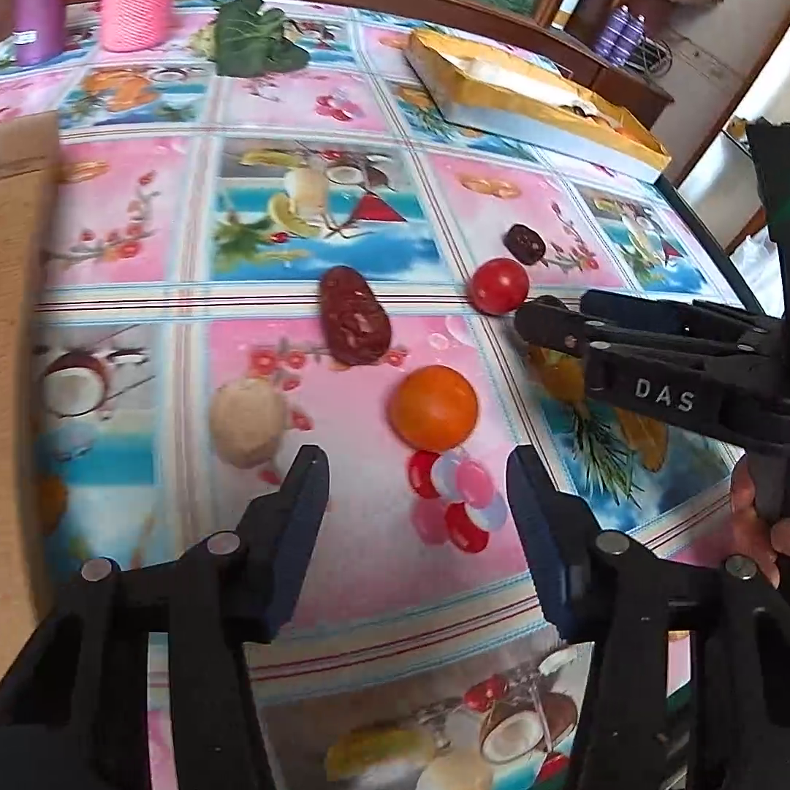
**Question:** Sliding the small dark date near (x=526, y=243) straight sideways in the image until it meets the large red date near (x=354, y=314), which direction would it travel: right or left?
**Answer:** left

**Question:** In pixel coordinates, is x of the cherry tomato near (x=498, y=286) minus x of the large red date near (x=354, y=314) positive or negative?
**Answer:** positive

